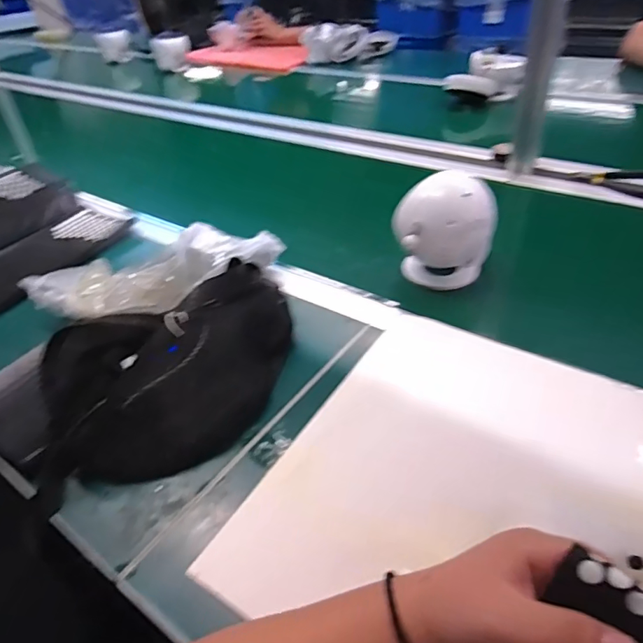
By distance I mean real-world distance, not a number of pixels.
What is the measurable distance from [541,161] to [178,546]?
2.798 ft

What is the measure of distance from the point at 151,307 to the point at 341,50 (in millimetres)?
1433

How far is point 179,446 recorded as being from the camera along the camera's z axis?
0.450 meters

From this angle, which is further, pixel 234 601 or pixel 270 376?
pixel 270 376

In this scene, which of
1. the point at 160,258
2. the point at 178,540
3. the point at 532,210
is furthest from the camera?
the point at 532,210

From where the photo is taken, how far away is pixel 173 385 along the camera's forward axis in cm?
46.0

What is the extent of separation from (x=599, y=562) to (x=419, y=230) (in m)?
0.409

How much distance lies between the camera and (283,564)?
1.210 feet

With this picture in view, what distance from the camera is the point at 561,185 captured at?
83.6 cm

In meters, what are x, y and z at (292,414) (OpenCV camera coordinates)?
(-0.028, 0.090, 0.473)

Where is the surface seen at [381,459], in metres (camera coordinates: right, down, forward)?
(0.053, 0.122, 0.431)

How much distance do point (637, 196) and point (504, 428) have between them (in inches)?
22.06

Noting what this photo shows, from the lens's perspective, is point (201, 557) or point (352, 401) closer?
point (201, 557)

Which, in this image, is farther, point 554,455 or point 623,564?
point 554,455

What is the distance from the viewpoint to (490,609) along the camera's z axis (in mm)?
247

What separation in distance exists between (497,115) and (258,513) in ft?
3.743

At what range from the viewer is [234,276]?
57.2 centimetres

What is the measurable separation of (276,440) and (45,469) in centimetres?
20.3

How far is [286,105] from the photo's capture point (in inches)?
92.27

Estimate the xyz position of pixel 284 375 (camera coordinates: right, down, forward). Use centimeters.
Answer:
(-3.9, 5.7, 51.3)

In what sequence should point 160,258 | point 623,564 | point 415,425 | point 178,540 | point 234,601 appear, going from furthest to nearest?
point 160,258, point 415,425, point 178,540, point 234,601, point 623,564

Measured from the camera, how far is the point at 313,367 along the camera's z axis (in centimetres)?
52.1

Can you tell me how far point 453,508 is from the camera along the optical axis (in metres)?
0.382
